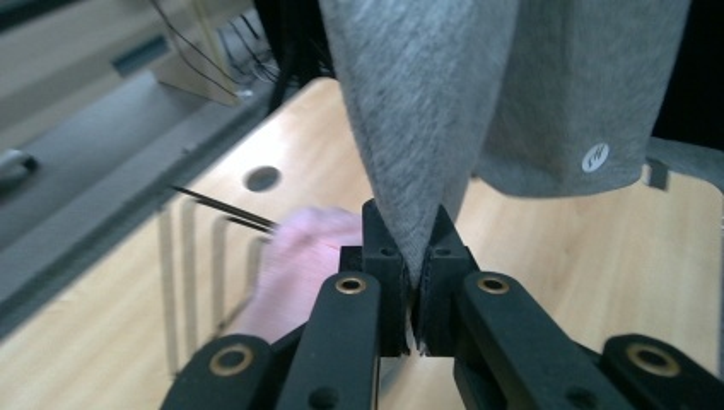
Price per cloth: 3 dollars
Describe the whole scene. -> A black gripper is pinching a piece of grey fabric that hangs down over a light wood-look table. A pink cloth lies on the table next to a blurry rack of thin rods. Some cables and a grey surface can be seen in the background.
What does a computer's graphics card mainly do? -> It produces the images that are shown on the screen.
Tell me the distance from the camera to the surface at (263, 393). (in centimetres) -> roughly 5 centimetres
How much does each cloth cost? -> Each cloth costs 3 dollars.
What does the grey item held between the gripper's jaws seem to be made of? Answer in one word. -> Fabric
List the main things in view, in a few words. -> Black gripper, grey cloth, pink cloth, wire rack, wooden table, cables
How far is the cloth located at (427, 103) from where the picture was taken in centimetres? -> roughly 7 centimetres
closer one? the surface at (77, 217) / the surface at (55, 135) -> the surface at (77, 217)
